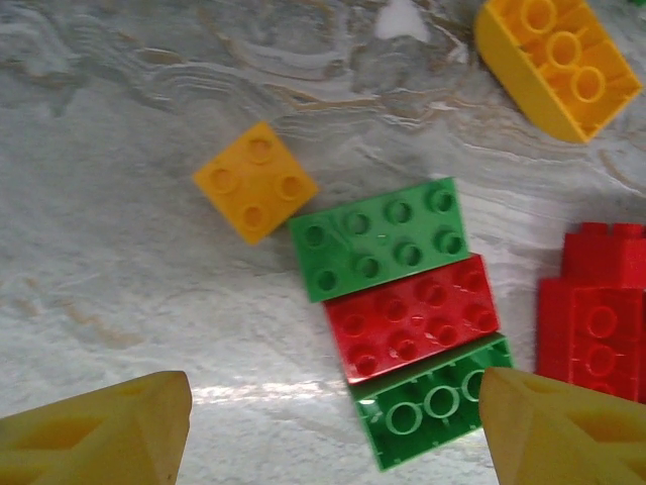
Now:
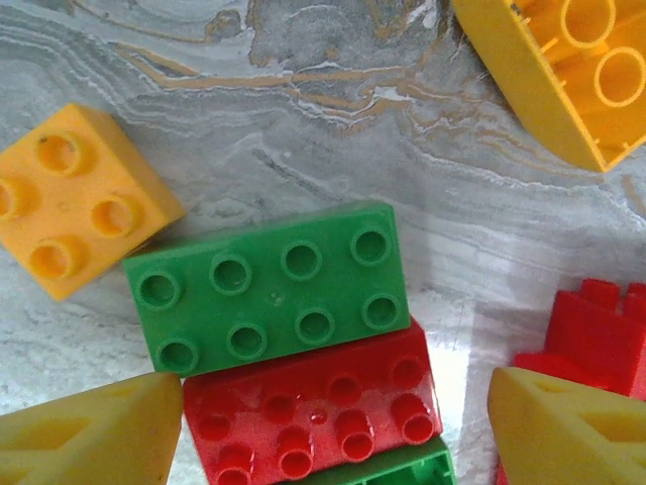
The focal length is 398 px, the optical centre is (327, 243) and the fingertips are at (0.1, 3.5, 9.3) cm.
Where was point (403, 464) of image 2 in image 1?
[478, 348]
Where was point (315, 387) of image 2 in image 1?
[415, 299]
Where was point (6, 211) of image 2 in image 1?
[228, 188]
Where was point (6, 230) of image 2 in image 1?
[226, 200]
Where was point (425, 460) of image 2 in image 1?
[492, 345]
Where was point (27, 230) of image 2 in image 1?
[238, 199]
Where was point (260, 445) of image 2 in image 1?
[382, 340]
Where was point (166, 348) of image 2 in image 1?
[320, 274]
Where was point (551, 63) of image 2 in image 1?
[545, 78]
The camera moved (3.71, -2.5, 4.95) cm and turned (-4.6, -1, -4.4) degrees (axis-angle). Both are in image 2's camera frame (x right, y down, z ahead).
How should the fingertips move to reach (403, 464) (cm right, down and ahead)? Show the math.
Same point in image 1: (478, 348)
Lens distortion: small
Corrected for the turn = (478, 348) rotated by (4.6, 1, 4.4) degrees = (476, 326)
Disparity in y = 326 - 464 = -138 px
Pixels from centre = 326 - 243 = 83 px
Depth = (focal length · move down - pixels from centre · move ahead) / disparity = (398 · (-2.5) - 83 · 4.95) / (-138) = (-995 - 410.85) / (-138) = -1405.85 / (-138) = 10.2 cm
Right of the camera = (x - centre x) · depth / focal length = (403 - 327) · 10.2 / 398 = 1.9 cm
Down from the camera = (y - centre y) · depth / focal length = (464 - 243) · 10.2 / 398 = 5.7 cm
Offset = (right, down, depth) - fingertips = (1.9, 5.7, 10.2) - (0.1, 3.5, 9.3) = (1.8, 2.2, 0.9) cm
Between the fingers? no
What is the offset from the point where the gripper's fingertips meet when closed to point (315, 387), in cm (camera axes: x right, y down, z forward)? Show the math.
Same point in image 1: (415, 299)
Lens distortion: small
Corrected for the turn = (415, 299) rotated by (4.6, 1, 4.4) degrees = (418, 274)
Disparity in y = 274 - 387 = -113 px
Pixels from centre = 274 - 243 = 31 px
Depth = (focal length · move down - pixels from centre · move ahead) / disparity = (398 · (-2.5) - 31 · 4.95) / (-113) = (-995 - 153.45) / (-113) = -1148.45 / (-113) = 10.2 cm
Right of the camera = (x - centre x) · depth / focal length = (315 - 327) · 10.2 / 398 = -0.3 cm
Down from the camera = (y - centre y) · depth / focal length = (387 - 243) · 10.2 / 398 = 3.7 cm
Offset = (right, down, depth) - fingertips = (-0.3, 3.7, 10.2) - (0.1, 3.5, 9.3) = (-0.4, 0.2, 0.9) cm
Between the fingers? maybe
